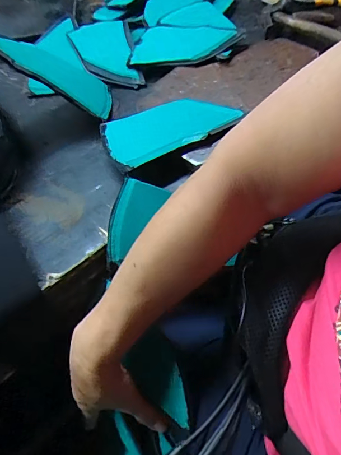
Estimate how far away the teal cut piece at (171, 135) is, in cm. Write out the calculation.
Opposite edges: (109, 154), (241, 111)
Physical size ~ 16.9 cm
Apparent size = sqrt((241 - 109)**2 + (154 - 111)**2) = 139 px
Focal length ~ 360 px
Depth = focal length * physical size / apparent size = 360 * 16.9 / 139 = 43.8 cm
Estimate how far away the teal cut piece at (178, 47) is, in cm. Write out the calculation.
Opposite edges: (136, 45), (234, 43)
Physical size ~ 14.7 cm
Apparent size = sqrt((234 - 136)**2 + (45 - 43)**2) = 98 px
Depth = focal length * physical size / apparent size = 360 * 14.7 / 98 = 54.0 cm
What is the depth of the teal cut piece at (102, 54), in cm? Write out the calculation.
Opposite edges: (104, 21), (125, 86)
Physical size ~ 10.8 cm
Apparent size = sqrt((125 - 104)**2 + (86 - 21)**2) = 68 px
Depth = focal length * physical size / apparent size = 360 * 10.8 / 68 = 57.2 cm
